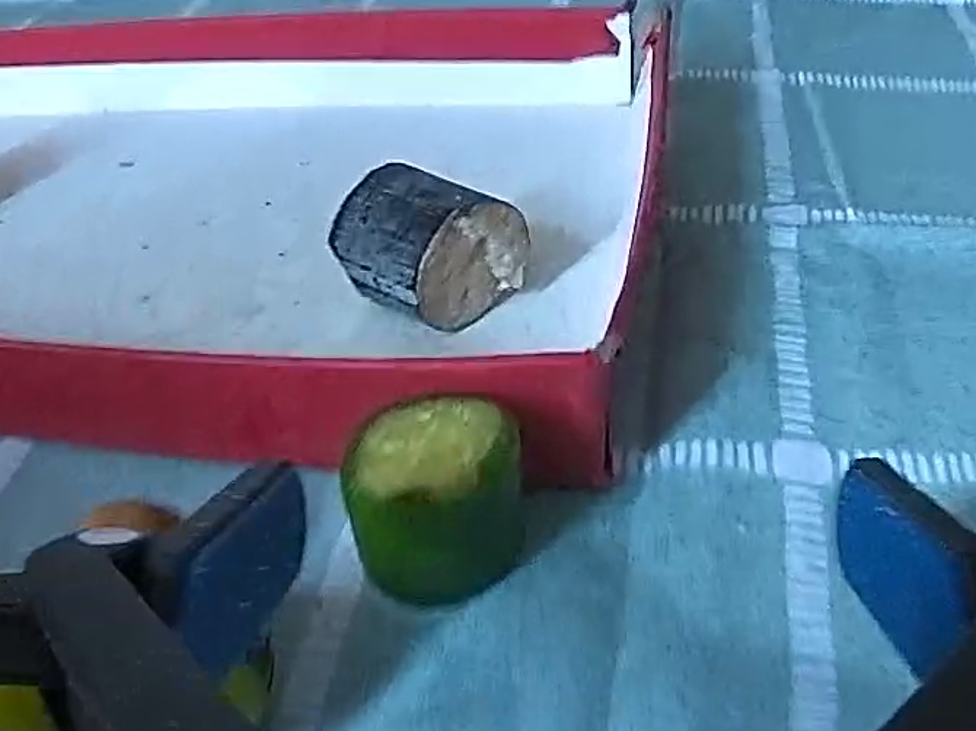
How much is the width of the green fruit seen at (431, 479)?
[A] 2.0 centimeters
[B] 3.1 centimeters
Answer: B
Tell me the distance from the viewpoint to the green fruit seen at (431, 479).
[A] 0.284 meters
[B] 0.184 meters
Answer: B
